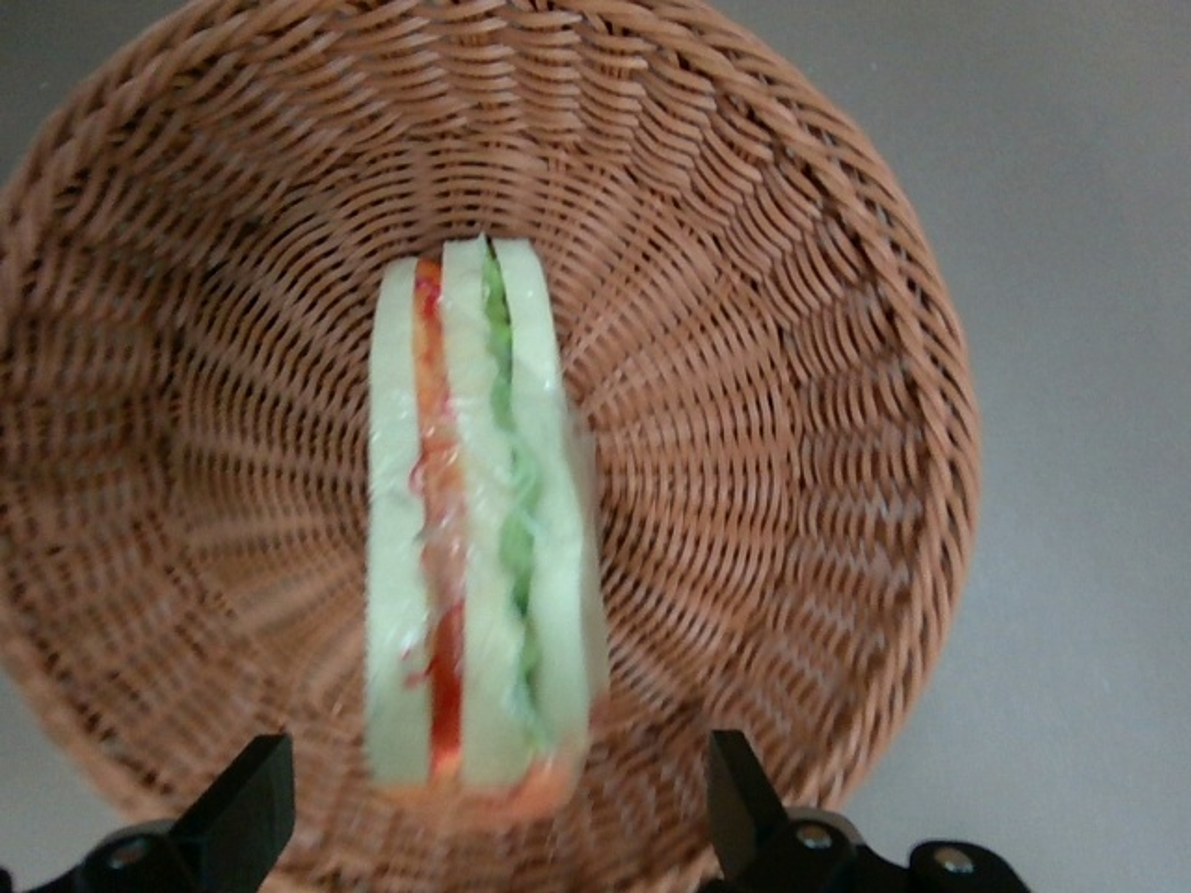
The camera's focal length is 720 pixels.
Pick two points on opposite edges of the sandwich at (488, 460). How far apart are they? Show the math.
Physical size: about 16.2 cm
Endpoints: (483, 825), (492, 241)
Apparent size = sqrt((492 - 483)^2 + (825 - 241)^2) = 584 px
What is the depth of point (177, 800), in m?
0.21
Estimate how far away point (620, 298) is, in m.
0.23
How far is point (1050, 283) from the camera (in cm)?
24.7
